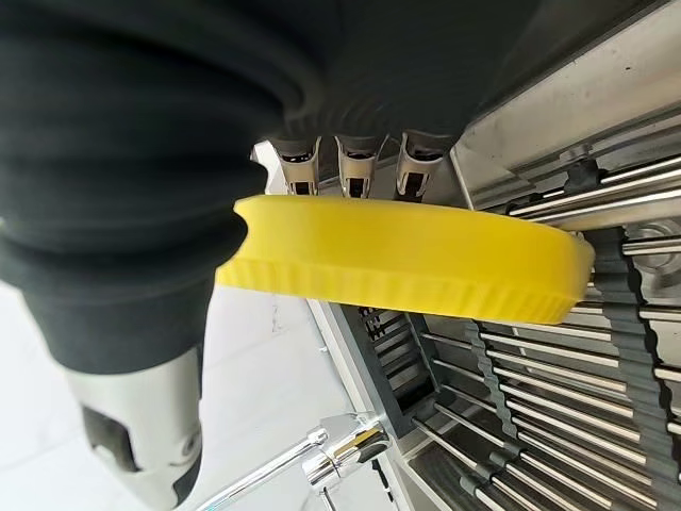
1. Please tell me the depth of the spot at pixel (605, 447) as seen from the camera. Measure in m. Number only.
0.217
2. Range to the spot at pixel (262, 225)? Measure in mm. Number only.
124
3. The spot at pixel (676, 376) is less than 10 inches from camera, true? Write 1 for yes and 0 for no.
1
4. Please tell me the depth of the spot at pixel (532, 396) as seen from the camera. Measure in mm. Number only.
266
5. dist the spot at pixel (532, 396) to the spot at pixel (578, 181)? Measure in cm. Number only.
18.1
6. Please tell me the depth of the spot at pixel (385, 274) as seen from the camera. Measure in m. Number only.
0.114
